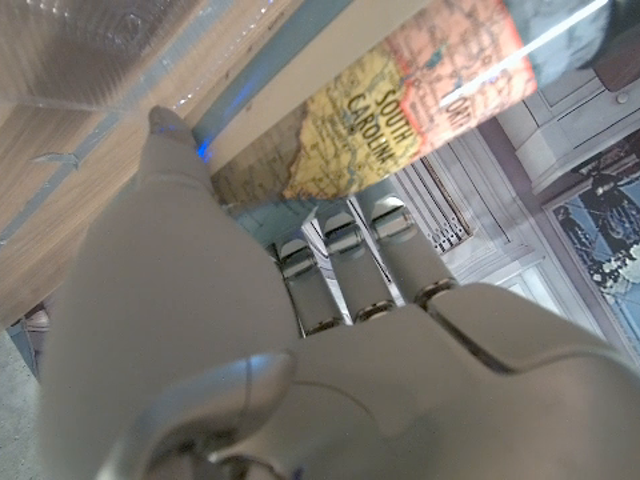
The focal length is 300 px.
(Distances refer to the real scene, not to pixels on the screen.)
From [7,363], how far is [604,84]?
4.252 ft

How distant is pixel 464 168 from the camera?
1.511ft

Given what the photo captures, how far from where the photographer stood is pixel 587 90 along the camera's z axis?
0.420 meters

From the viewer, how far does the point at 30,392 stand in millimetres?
705

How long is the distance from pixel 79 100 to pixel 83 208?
0.687ft

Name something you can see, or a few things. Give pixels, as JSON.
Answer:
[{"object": "map", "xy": [398, 108]}]

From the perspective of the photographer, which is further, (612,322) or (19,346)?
(19,346)

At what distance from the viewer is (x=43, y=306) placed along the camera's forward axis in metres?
0.656

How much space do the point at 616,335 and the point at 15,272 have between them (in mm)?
874

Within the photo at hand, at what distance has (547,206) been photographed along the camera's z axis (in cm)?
45.0

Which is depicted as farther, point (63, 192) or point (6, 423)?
point (6, 423)

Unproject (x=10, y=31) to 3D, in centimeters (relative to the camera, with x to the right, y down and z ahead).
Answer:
(-15.3, -9.5, 13.1)

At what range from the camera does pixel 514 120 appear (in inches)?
17.29

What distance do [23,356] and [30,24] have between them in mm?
933

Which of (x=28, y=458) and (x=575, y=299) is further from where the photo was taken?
(x=28, y=458)

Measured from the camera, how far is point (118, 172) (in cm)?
32.3

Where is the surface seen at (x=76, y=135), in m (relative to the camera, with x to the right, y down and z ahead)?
(-0.204, -0.081, 0.227)

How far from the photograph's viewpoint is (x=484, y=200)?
46.4 centimetres
